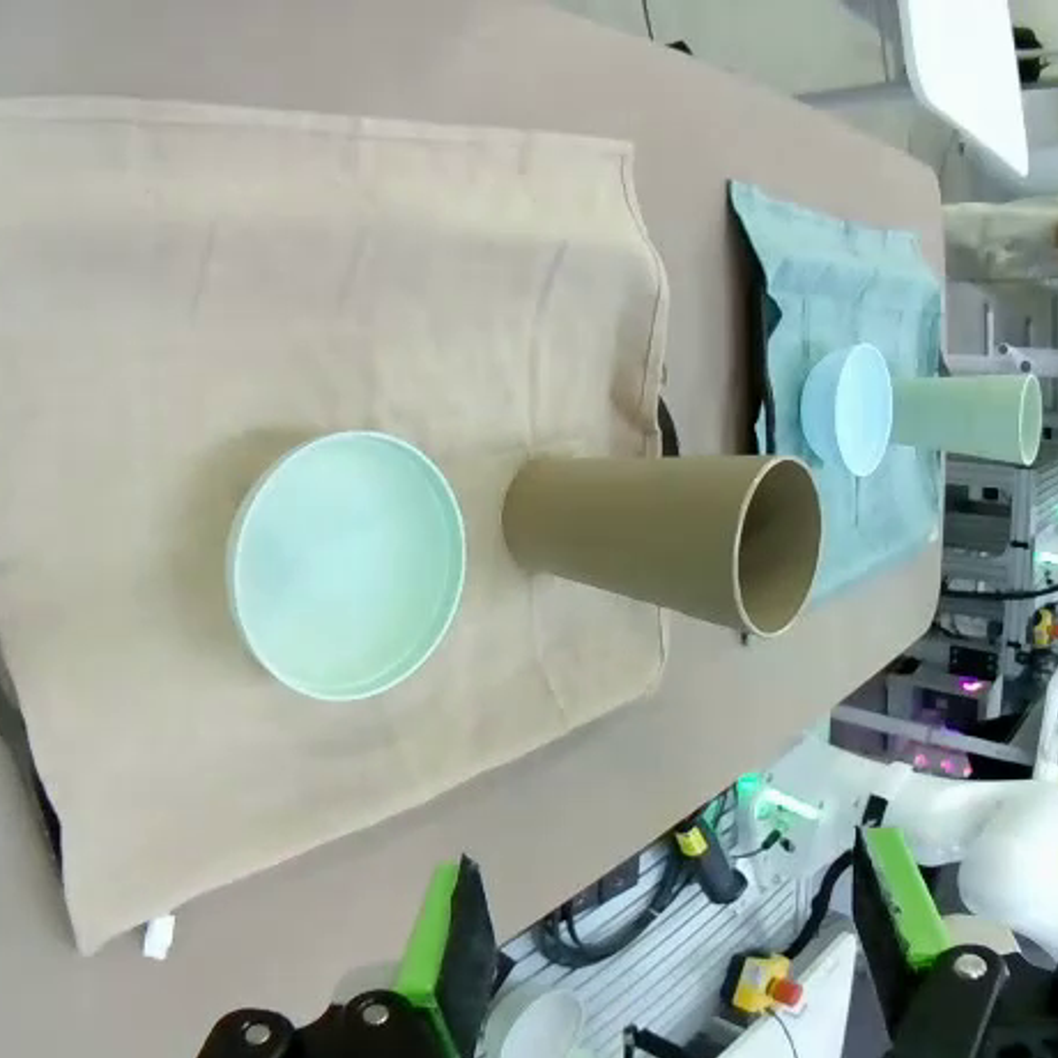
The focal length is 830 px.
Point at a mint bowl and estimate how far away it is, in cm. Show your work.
Position in the image: (348, 564)
Edge pixels: (346, 433), (346, 700)
Size in the image = 700 - 433 = 267 px
Actual size ~ 11.9 cm
Depth = focal length * actual size / size in the image = 830 * 11.9 / 267 = 37.0 cm
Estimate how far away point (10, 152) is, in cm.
22.5
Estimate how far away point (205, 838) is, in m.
0.339
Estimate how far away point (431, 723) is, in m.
0.445
